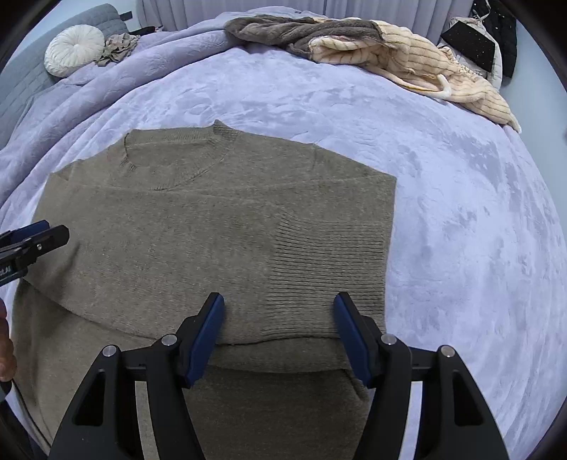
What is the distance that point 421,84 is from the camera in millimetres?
274

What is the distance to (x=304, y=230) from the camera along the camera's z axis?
0.149m

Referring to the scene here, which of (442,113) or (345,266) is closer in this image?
(345,266)

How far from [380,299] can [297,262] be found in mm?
60

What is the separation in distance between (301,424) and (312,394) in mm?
22

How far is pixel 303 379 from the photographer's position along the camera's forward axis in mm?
112

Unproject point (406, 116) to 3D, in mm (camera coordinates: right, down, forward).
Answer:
(167, -162, 211)

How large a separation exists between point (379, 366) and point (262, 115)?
25.2 cm

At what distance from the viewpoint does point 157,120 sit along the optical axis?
22.2cm

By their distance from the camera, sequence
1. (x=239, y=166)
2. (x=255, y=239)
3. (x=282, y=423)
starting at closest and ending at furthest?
(x=282, y=423) < (x=255, y=239) < (x=239, y=166)

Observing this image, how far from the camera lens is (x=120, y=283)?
0.140 m

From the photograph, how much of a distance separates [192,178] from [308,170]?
0.104 metres

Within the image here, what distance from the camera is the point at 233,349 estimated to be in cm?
11.8

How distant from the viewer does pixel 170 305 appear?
0.433 ft

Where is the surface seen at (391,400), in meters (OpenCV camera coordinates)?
(0.034, 0.047, 0.045)

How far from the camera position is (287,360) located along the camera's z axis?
0.372 feet

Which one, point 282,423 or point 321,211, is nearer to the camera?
point 282,423
